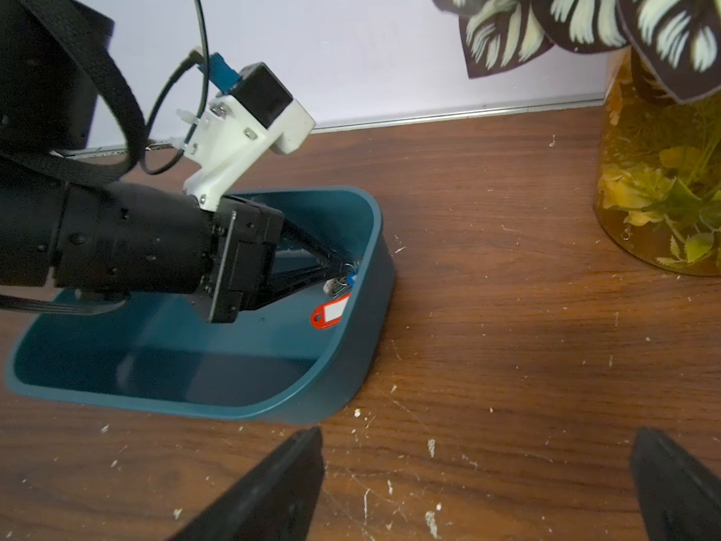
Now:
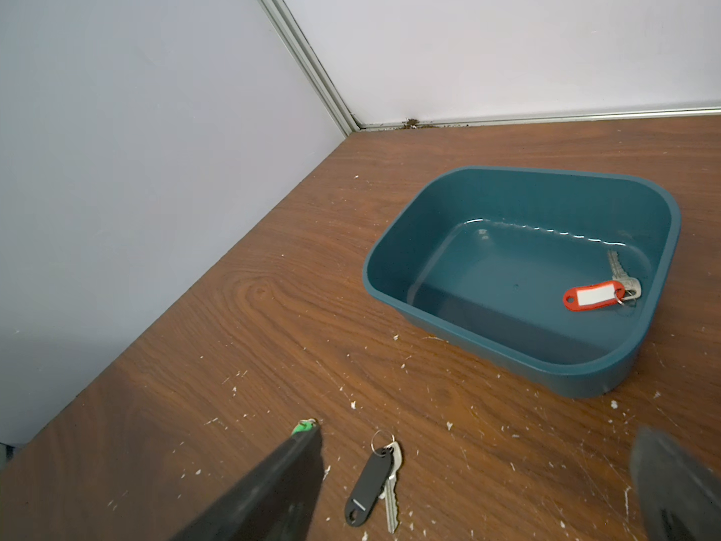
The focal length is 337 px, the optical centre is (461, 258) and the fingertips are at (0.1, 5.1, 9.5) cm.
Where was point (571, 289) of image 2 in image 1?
[319, 307]
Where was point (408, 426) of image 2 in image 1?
[119, 539]
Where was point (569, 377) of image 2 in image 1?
[287, 404]
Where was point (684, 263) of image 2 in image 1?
[418, 257]
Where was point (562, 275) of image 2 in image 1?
[310, 296]
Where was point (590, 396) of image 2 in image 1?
[334, 413]
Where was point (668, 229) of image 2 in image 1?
[371, 232]
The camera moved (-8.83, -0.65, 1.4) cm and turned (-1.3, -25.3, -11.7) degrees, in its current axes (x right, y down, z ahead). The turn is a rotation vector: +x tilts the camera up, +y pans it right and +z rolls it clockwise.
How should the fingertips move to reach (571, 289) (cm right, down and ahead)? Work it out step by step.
In image 1: (319, 307)
Lens distortion: small
Corrected for the turn = (319, 307) rotated by (1.3, 25.3, 11.7) degrees = (469, 283)
Shift in x = 469 − 571 = -102 px
Pixels from centre = 469 − 461 = 8 px
Depth = (focal length × move right − pixels from centre × move ahead) / shift = (337 × (-8.83) − 8 × 1.4) / (-102) = (-2975.71 − 11.2) / (-102) = -2986.91 / (-102) = 29.3 cm
Right of the camera ≈ 9.6 cm
Down from the camera ≈ 2.5 cm
From the fingertips = (right, down, depth) − fingertips = (9.6, 2.5, 29.3) − (0.1, 5.1, 9.5) = (9.5, -2.6, 19.8) cm
Is that point where the fingertips would close? no
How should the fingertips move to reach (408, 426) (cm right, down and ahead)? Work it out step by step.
In image 1: (119, 539)
Lens distortion: small
Corrected for the turn = (119, 539) rotated by (1.3, 25.3, 11.7) degrees = (308, 412)
Shift in x = 308 − 408 = -100 px
Pixels from centre = 308 − 461 = -153 px
Depth = (focal length × move right − pixels from centre × move ahead) / shift = (337 × (-8.83) − (-153) × 1.4) / (-100) = (-2975.71 − (-214.2)) / (-100) = -2761.51 / (-100) = 27.6 cm
Right of the camera ≈ -4.4 cm
Down from the camera ≈ 12.9 cm
From the fingertips = (right, down, depth) − fingertips = (-4.4, 12.9, 27.6) − (0.1, 5.1, 9.5) = (-4.5, 7.8, 18.1) cm
Is that point where the fingertips would close? no
